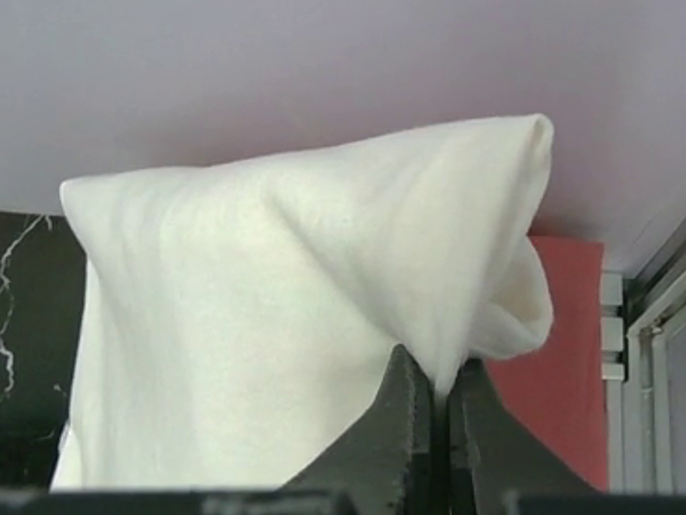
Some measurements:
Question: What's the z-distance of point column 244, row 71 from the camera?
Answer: Roughly 29.9 cm.

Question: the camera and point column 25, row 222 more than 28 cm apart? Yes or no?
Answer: Yes.

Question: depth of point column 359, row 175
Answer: It's roughly 15.0 cm from the lens.

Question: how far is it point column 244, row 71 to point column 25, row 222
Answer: Estimated: 23.6 cm.

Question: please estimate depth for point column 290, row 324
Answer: 16.4 cm from the camera.

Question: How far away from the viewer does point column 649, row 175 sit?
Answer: The camera is 32.7 cm from point column 649, row 175.

